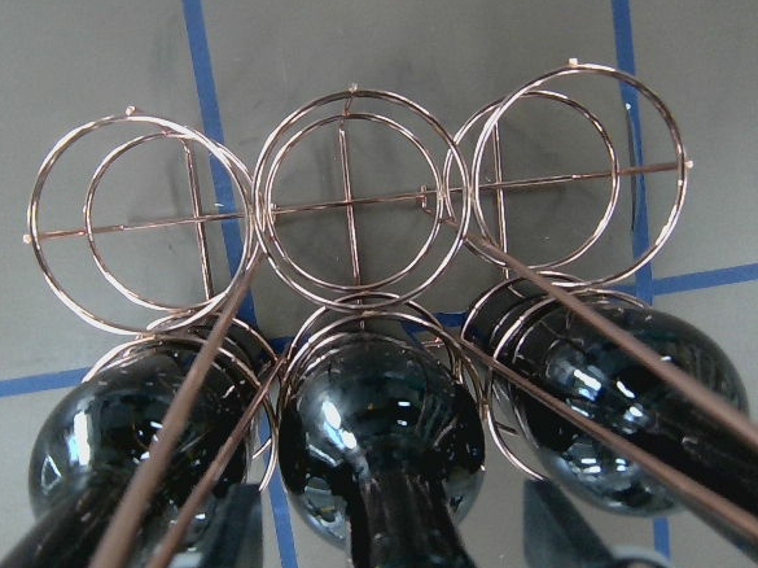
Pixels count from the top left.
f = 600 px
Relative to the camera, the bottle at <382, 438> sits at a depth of 17.6 cm.
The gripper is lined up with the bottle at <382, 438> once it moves 0.1 cm to the left and 1.2 cm up.
